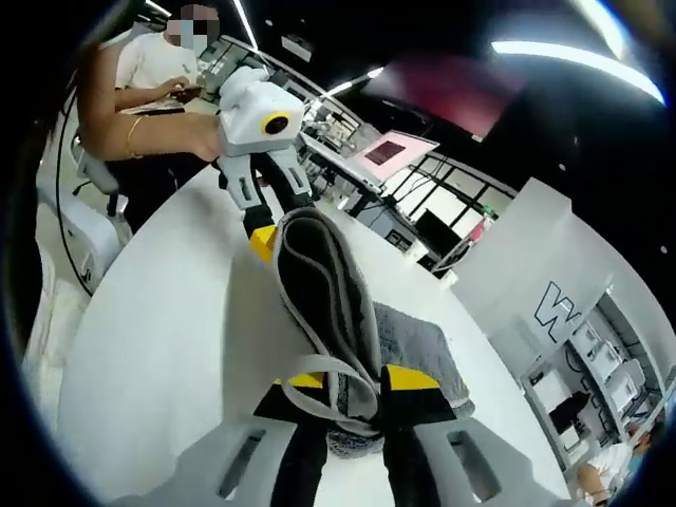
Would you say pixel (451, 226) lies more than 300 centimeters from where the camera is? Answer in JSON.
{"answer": true}

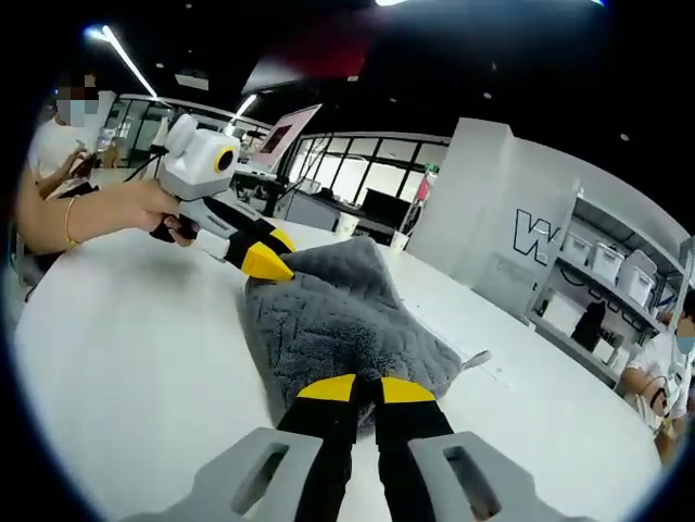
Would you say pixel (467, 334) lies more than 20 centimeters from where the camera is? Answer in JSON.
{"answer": true}

